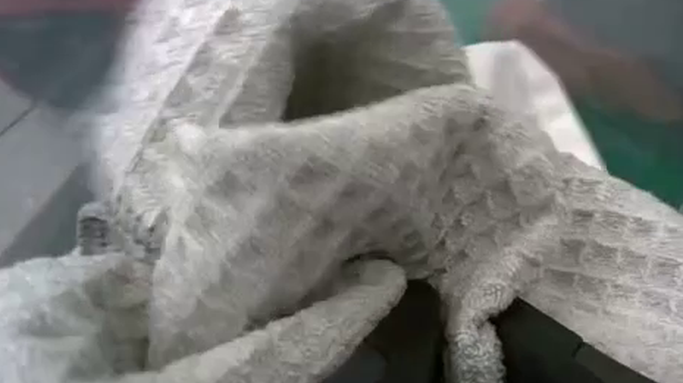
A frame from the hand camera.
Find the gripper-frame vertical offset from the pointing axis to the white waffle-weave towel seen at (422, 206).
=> Up by 27 mm.
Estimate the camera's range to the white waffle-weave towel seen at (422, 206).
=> ~92 mm.
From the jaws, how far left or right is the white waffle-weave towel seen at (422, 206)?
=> Left by 8 mm.
